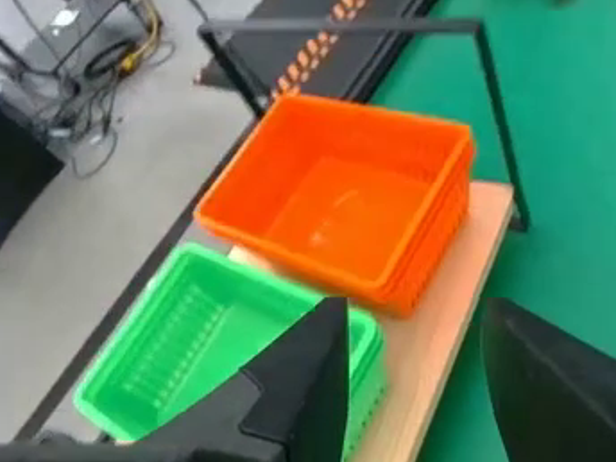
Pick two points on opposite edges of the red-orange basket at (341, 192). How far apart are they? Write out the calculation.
Physical size ≈ 11.4 cm
Edges: (299, 274), (382, 109)
Size in pixels = √((382 − 299)² + (274 − 109)²) = 185 px
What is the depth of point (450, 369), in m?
0.34
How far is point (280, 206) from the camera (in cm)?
42.7
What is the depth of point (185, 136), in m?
2.11
